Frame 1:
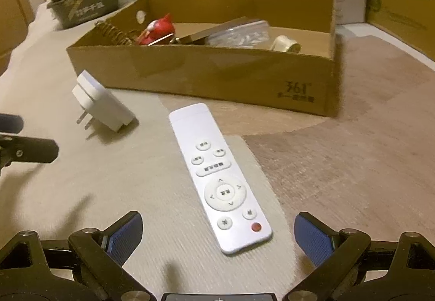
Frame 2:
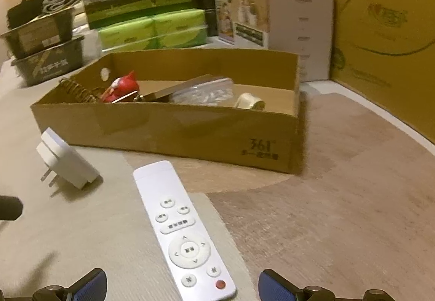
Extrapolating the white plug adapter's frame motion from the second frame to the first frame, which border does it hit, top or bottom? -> Top
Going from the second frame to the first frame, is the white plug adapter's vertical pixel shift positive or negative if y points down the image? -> Negative
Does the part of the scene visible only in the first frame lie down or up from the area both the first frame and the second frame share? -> Down
